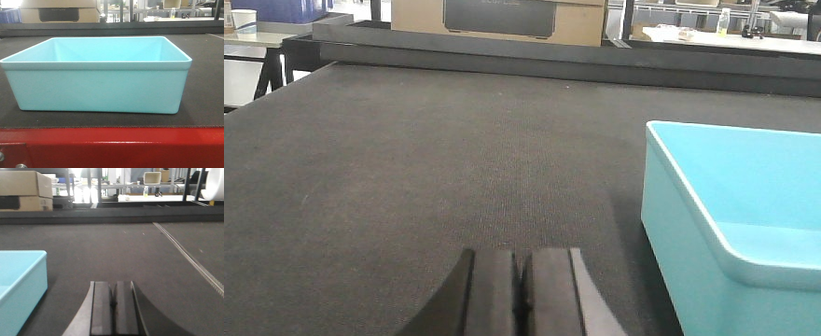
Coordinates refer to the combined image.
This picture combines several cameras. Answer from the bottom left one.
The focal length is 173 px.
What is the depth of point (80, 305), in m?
0.388
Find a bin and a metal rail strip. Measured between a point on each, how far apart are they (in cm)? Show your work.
Bin: pixel (17, 284), depth ≈ 30.5 cm
Metal rail strip: pixel (190, 260), depth ≈ 57.6 cm
Difference in the image plane ≈ 42.6 cm
Depth difference = 57.6 - 30.5 = 27.1 cm
Total distance = √(difference in the image plane² + depth difference²) = √(42.6² + 27.1²) = 50.5 cm
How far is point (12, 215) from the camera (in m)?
0.979
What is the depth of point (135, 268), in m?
0.531
